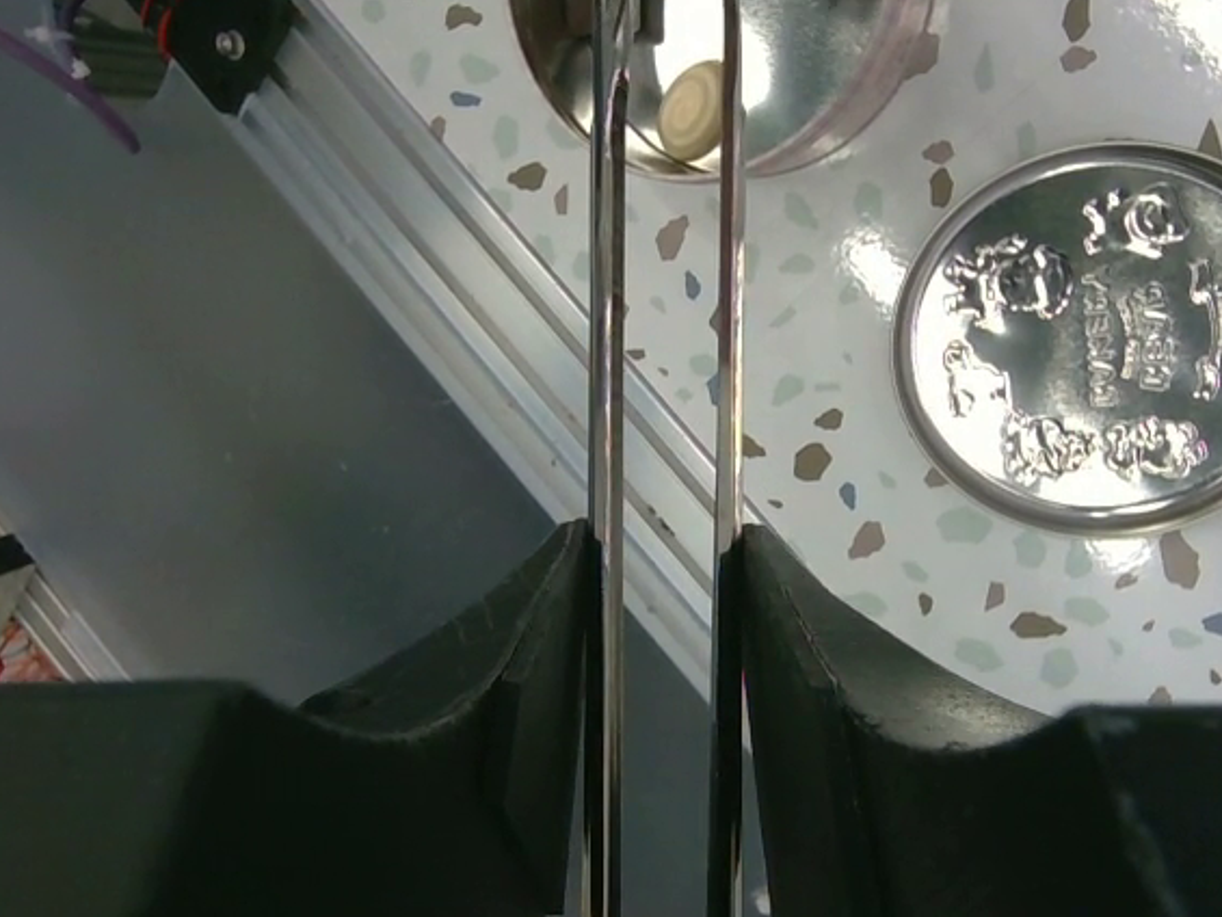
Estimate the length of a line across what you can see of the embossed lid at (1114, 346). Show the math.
Physical size ≈ 13.7 cm
Endpoints: (1114, 143), (1114, 533)
Size in the image = 533 − 143 = 390 px
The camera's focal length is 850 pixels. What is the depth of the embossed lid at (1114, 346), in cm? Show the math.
Distance from the camera = focal length × physical size ÷ size in the image = 850 × 13.7 ÷ 390 = 29.9 cm
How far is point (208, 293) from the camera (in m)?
0.482
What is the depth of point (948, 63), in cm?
29.5
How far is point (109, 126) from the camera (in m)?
0.476
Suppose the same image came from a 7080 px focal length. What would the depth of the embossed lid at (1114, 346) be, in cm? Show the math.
Distance from the camera = focal length × physical size ÷ size in the image = 7080 × 13.7 ÷ 390 = 248.7 cm
